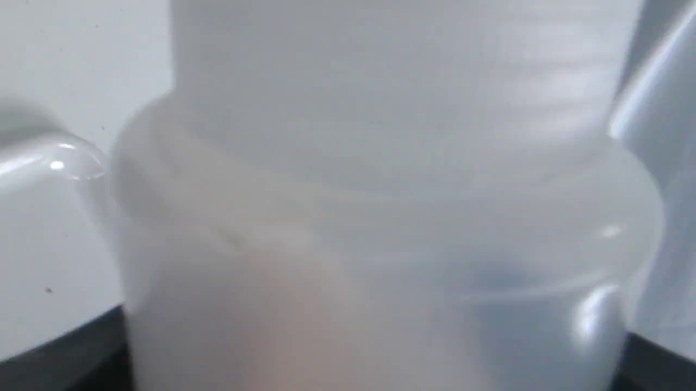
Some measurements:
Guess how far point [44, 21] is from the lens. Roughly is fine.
Looks like 25 centimetres.
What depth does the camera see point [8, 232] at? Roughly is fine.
Estimated at 22 centimetres.
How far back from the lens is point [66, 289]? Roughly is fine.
Point [66, 289] sits about 24 centimetres away.
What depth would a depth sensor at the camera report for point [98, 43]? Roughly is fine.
28 centimetres or so.
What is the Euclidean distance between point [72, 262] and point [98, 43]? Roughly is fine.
I get 13 centimetres.
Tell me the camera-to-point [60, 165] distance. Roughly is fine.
Roughly 25 centimetres from the viewpoint.
